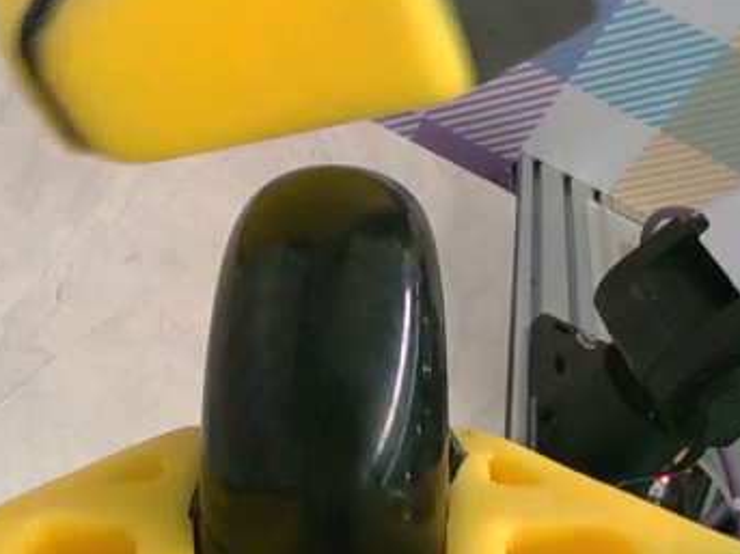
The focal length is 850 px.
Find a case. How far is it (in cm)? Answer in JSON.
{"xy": [326, 380], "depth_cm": 6.2}
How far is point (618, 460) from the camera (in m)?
0.434
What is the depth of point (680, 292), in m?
0.393
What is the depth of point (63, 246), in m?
0.438
